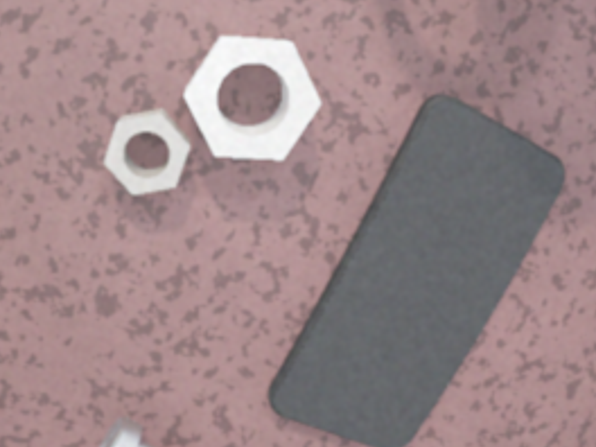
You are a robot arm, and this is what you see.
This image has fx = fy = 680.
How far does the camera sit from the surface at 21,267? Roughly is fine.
About 9in

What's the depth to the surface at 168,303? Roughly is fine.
About 10in

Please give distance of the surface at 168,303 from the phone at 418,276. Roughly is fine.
About 4in

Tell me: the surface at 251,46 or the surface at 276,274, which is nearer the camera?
The surface at 251,46

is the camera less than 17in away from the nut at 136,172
Yes

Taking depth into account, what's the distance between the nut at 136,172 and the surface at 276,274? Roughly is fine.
About 3in

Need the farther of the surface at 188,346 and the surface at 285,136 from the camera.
The surface at 188,346

